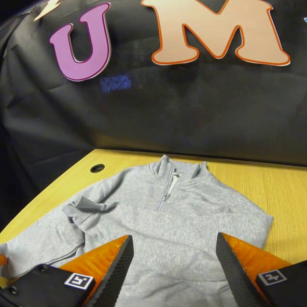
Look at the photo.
Give me the range from the camera to the grey zip-neck sweatshirt located at x=178, y=214. Roughly 33.2 centimetres.
distance camera point x=64, y=68 Roughly 47.5 centimetres.
What's the 3D distance point x=64, y=68 to the grey zip-neck sweatshirt located at x=178, y=214? Roughly 65.8 centimetres.
Compute the norm of the vector from point x=44, y=116 to point x=194, y=170. Roughly 68.1 centimetres.
Pick the farther one: point x=212, y=203 or point x=44, y=116. Point x=44, y=116.
